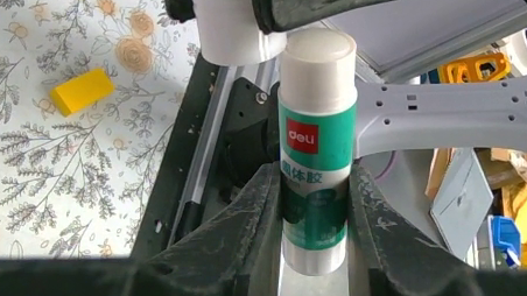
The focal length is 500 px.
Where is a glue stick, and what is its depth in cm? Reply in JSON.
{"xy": [316, 97], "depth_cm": 11.5}
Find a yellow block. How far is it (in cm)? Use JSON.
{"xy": [90, 87], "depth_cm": 43.6}
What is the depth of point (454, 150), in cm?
87.2
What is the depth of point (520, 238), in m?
2.85
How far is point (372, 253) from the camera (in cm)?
8.5
